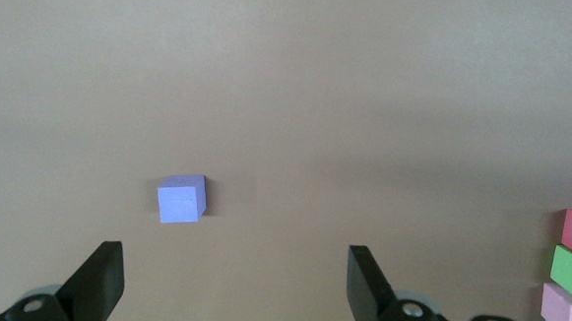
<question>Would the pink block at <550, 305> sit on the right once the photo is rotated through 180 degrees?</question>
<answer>No.</answer>
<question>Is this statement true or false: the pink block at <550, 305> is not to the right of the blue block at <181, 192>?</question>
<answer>False.</answer>
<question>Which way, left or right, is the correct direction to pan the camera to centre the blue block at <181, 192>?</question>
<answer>Left.</answer>
